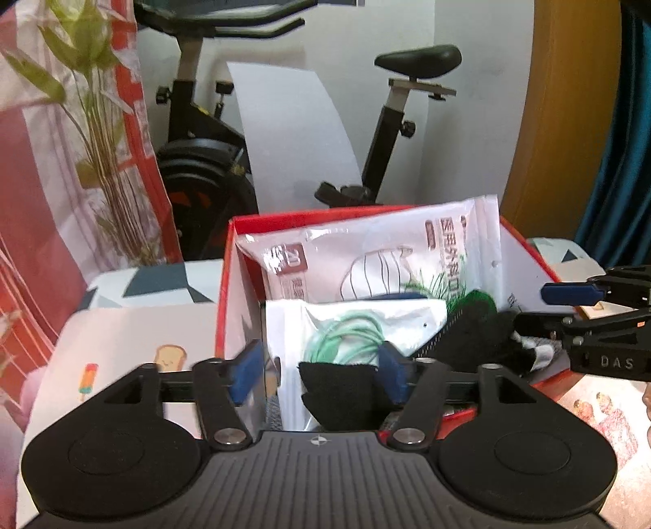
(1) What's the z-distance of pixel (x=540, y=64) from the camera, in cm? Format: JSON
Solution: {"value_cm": 41.3}
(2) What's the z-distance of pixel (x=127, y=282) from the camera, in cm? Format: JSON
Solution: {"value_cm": 41.9}
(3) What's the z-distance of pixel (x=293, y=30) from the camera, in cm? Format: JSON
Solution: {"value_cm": 73.3}
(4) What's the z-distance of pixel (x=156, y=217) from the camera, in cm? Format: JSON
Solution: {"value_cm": 65.9}
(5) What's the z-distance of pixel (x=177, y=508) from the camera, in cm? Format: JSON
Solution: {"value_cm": 3.6}
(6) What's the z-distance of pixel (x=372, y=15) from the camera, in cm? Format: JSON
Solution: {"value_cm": 76.7}
